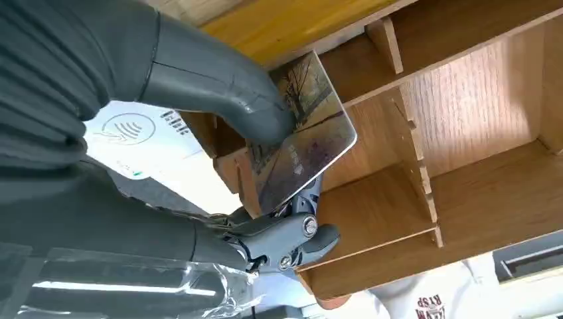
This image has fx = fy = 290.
- From this vantage point, how far off is the point at column 488, row 209?
- 217 millimetres.
- Based on this photo, what's the distance between the point at column 488, row 209 and the point at column 407, row 186?
- 62 millimetres.
- How much deeper does the point at column 383, row 246 sit in the image than the point at column 502, row 68?
- 41 millimetres.
- Guess how far the point at column 407, row 186 is from the lens.
- 225 millimetres.
- The point at column 400, row 251 — depth?
- 225 millimetres.
- camera to the point at column 456, row 149 distance pls
- 230 millimetres.
- From this vantage point, how far off is the point at column 467, row 199?
- 227 millimetres.
- Please determine how far apart the point at column 400, row 251 and the point at column 456, row 149 are.
- 93 millimetres.
